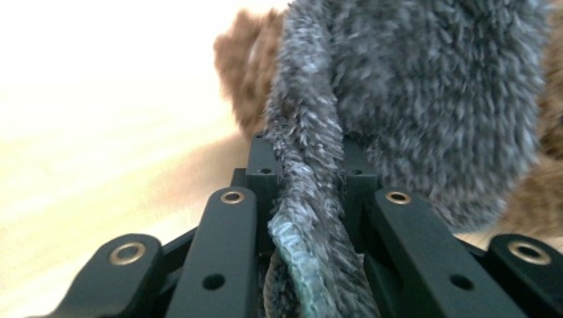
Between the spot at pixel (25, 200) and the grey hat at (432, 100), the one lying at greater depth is the spot at pixel (25, 200).
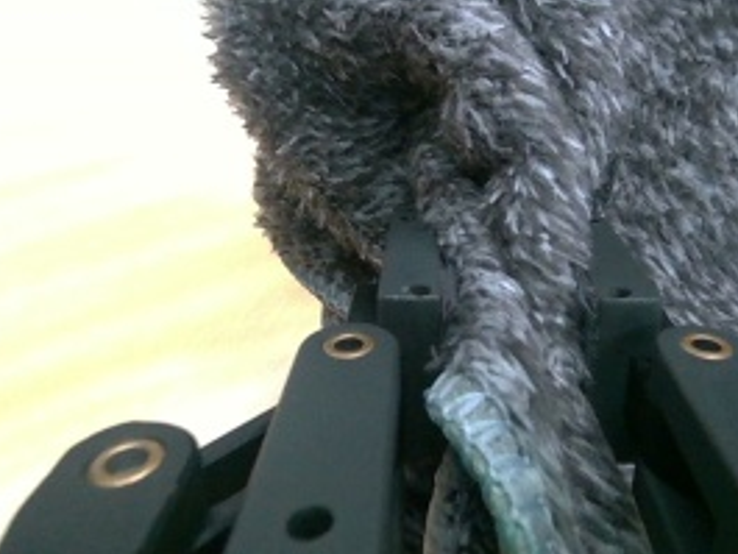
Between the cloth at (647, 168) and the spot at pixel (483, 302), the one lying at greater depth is the cloth at (647, 168).
